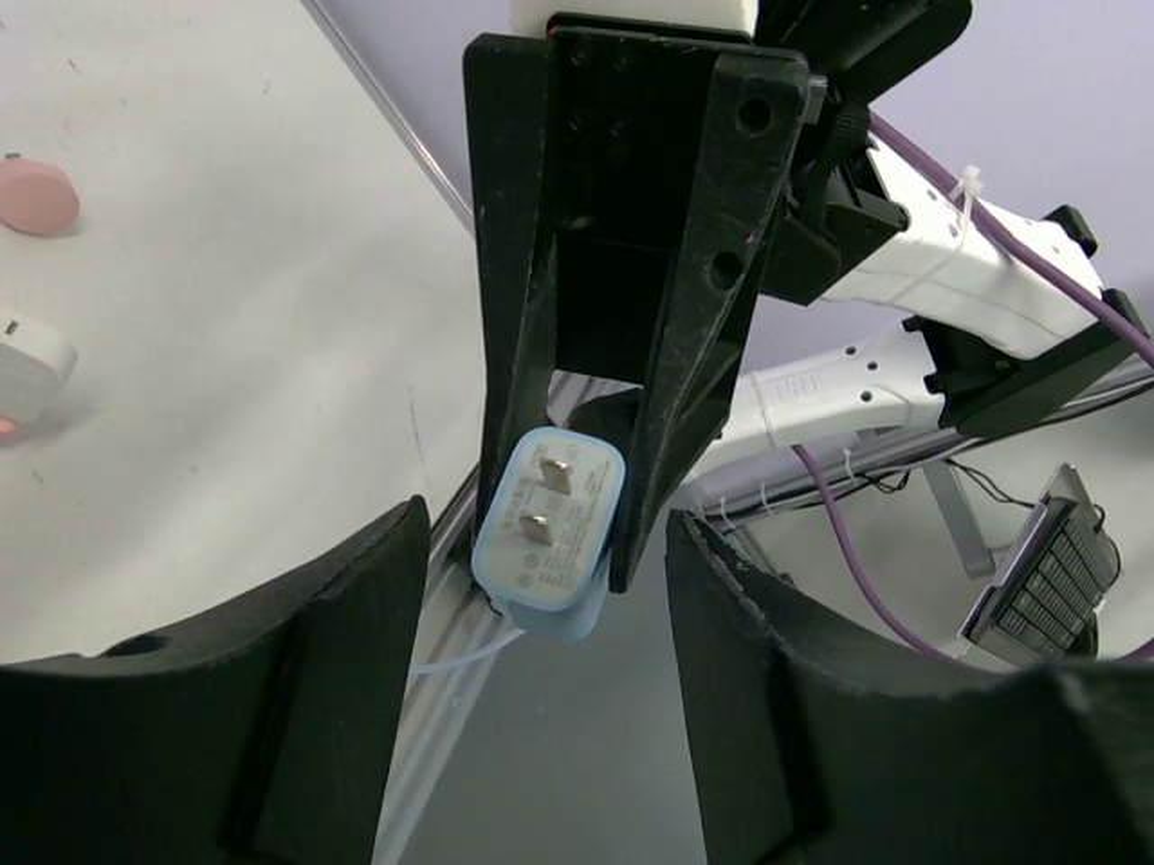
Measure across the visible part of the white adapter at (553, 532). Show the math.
True span ~ 2.9 cm
Edge pixels: (487, 514), (607, 547)
Span in pixels = sqrt((607 - 487)**2 + (547 - 514)**2) = 124 px
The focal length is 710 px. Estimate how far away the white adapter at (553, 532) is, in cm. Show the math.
Depth = focal length * true span / span in pixels = 710 * 2.9 / 124 = 16.6 cm
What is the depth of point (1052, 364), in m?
0.40
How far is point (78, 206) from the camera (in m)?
0.38
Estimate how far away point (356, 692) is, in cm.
10.2
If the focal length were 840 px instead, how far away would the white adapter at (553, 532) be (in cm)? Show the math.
Depth = focal length * true span / span in pixels = 840 * 2.9 / 124 = 19.6 cm
